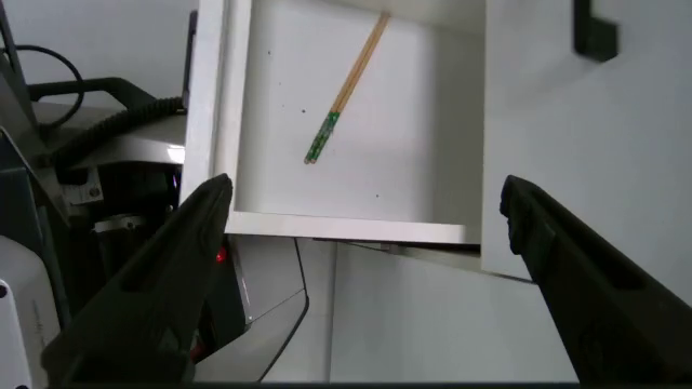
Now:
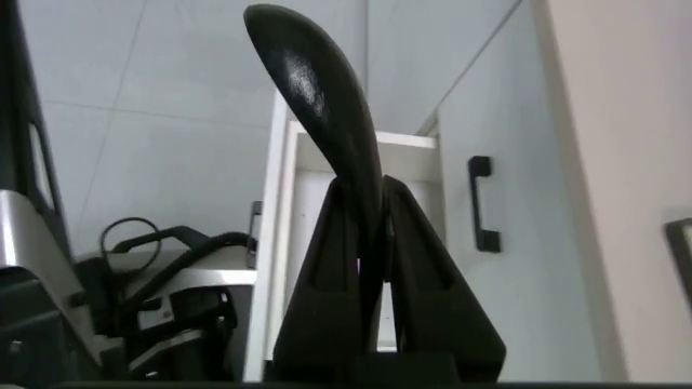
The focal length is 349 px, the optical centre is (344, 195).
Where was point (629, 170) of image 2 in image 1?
out of view
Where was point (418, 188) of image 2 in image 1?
[426, 32]
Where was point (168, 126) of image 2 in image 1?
out of view
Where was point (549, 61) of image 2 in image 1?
out of view
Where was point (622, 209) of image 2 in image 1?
out of view
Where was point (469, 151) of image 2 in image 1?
out of view
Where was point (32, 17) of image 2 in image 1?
out of view
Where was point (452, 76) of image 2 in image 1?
out of view
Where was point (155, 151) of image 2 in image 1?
out of view
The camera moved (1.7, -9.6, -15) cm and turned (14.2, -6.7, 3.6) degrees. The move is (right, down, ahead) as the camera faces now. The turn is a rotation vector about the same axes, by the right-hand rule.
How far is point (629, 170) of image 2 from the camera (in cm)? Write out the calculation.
Match in image 1: out of view, so can't triangulate
Depth ≈ 23.7 cm
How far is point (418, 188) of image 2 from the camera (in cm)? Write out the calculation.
Match in image 1: (426, 32)
Lens distortion: small
With the camera's turn undone = (426, 32) rotated by (-14.2, 6.7, -3.6) degrees = (455, 119)
Disparity in y = 119 − 188 = -69 px
Pixels from centre = 119 − 195 = -76 px
Depth = (focal length × move down − pixels from centre × move ahead) ÷ disparity = (349 × (-9.6) − (-76) × (-15)) ÷ (-69) = (-3350.4 − 1140) ÷ (-69) = -4490.4 ÷ (-69) = 65.1 cm
